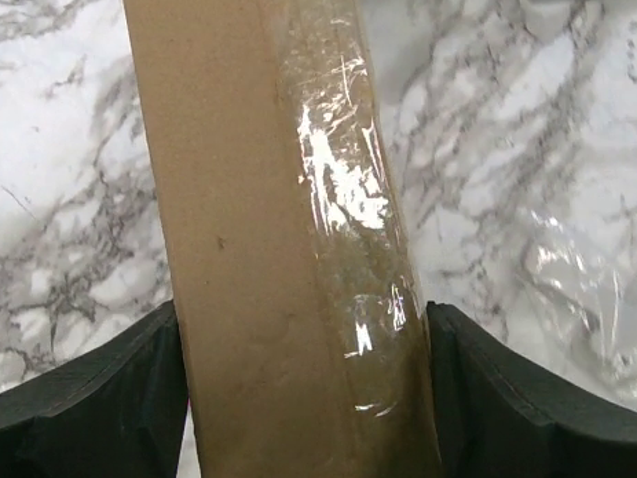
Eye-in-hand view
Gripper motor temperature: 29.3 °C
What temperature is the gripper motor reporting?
The gripper motor is reporting 29.3 °C.
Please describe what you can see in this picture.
A long brown cardboard item with a strip of shiny clear tape along it extends down the middle of the view, between two dark gripper fingers. Behind it is a white surface with grey marble veining. Some crumpled clear plastic lies on the right.
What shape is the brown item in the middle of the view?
A long rectangle
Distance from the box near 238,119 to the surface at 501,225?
227 mm
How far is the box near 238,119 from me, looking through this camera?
142 mm
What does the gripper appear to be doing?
It appears to be holding or picking up a piece of taped cardboard packaging.
